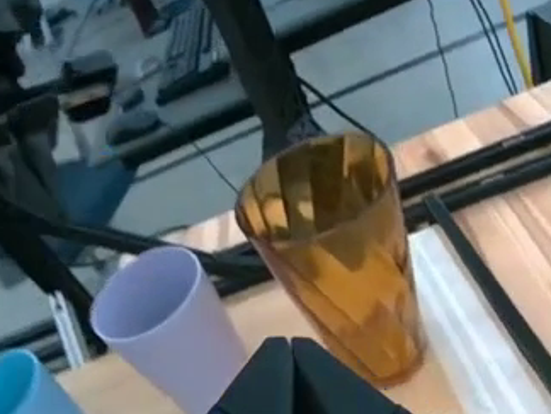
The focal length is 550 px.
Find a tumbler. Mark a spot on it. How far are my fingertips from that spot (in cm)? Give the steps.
Where the fingertips would meet: pixel (297, 358), depth ~ 10.9 cm
Tumbler: pixel (342, 253), depth ~ 29.3 cm
Forward = object depth - fingertip depth = 29.3 - 10.9 = 18.4 cm
Right of the fingertips ~ 4.2 cm
Down from the fingertips ~ -2.4 cm
Straight-line distance = sqrt(forward**2 + right**2 + down**2) = sqrt(18.4**2 + 4.2**2 + (-2.4)**2) = 19.0 cm
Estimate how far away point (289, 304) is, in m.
0.469
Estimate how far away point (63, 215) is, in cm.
64.8
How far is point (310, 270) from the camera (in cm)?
30.4
